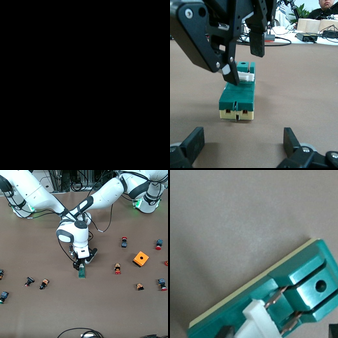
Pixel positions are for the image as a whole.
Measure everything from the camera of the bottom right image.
Question: Is point (251, 183) more than 30 cm from where the picture was taken? Write 1 for yes and 0 for no.
Answer: 0

Question: Estimate how far from the lens the lever at (259, 333) is. Answer in centimetres.
Answer: 16.3

Question: Between point (236, 198) and the lever at (259, 333), how far is it? Answer in centimetres.
Answer: 10.5

Question: What's the camera's distance to point (236, 198)? Answer in centimetres.
Answer: 20.4

Question: Say the depth of point (281, 176). Answer in centimetres.
Answer: 21.0

Question: Can you tell how far point (296, 267) is from the camera? Answer in centimetres.
Answer: 16.8

Question: i need the depth for point (226, 200)
Answer in centimetres.
Answer: 20.3

